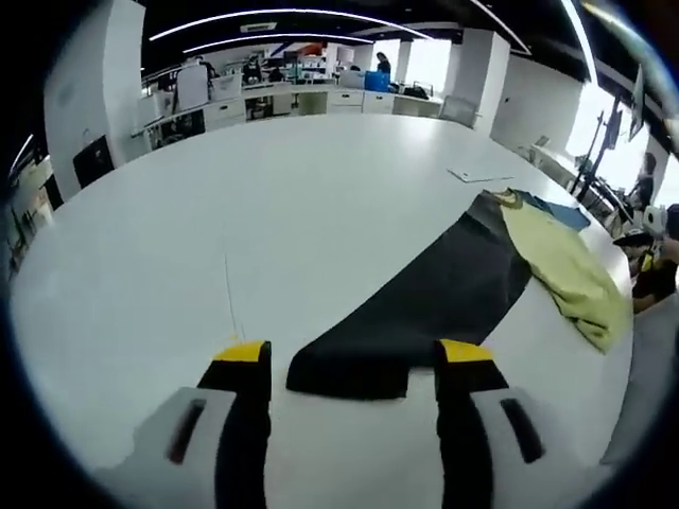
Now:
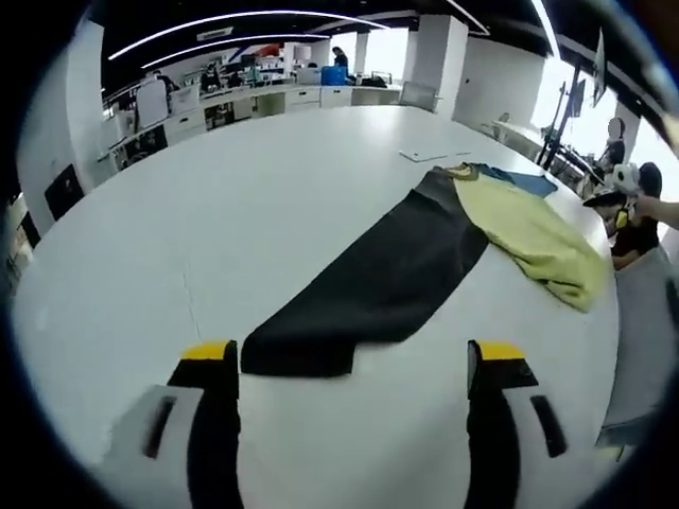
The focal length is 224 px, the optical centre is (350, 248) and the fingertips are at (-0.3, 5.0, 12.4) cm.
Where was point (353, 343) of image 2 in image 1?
[407, 367]
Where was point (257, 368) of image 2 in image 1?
[306, 385]
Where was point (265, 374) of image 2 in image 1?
[315, 393]
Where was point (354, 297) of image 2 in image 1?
[410, 319]
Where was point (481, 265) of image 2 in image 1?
[524, 298]
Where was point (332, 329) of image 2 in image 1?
[388, 351]
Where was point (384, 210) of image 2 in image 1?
[439, 231]
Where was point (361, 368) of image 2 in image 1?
[415, 393]
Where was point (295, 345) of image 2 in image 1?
[349, 364]
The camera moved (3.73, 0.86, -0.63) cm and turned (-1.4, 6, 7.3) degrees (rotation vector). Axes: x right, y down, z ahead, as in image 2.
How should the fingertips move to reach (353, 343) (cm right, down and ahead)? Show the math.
Same point in image 1: (407, 367)
Lens distortion: too large to triangulate
Depth by eye ≈ 16.7 cm
Right of the camera ≈ 0.2 cm
Down from the camera ≈ 7.5 cm
Offset = (right, down, depth) - fingertips = (0.2, 7.5, 16.7) - (-0.3, 5.0, 12.4) = (0.5, 2.5, 4.3) cm
Would the fingertips close on that exact spot? no
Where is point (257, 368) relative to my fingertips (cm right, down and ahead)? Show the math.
Same point in image 1: (306, 385)
Lens distortion: too large to triangulate
Depth by eye ≈ 14.4 cm
Right of the camera ≈ -7.2 cm
Down from the camera ≈ 9.3 cm
Offset = (right, down, depth) - fingertips = (-7.2, 9.3, 14.4) - (-0.3, 5.0, 12.4) = (-6.9, 4.3, 2.0) cm
Would the fingertips close on that exact spot? no
